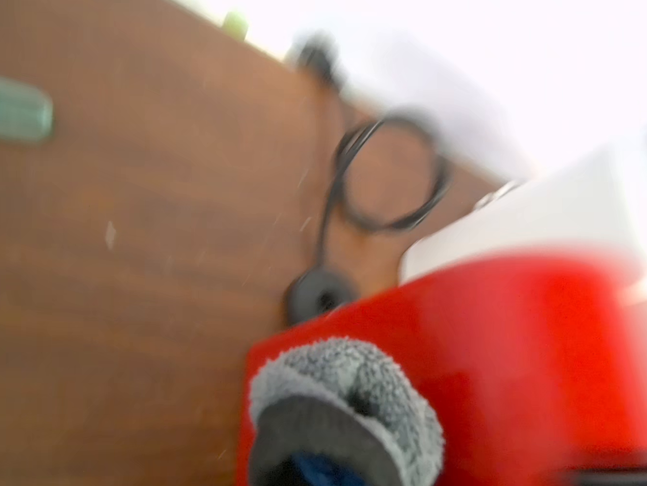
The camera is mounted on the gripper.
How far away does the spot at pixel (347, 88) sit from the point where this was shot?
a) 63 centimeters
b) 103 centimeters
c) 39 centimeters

c

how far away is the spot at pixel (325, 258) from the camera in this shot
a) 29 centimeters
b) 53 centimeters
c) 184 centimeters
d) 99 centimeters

a

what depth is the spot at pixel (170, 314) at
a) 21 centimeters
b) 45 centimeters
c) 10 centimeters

a

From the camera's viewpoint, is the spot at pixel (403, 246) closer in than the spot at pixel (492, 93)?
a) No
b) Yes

b

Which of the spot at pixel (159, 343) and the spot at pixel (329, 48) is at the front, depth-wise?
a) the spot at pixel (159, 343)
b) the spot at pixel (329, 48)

a

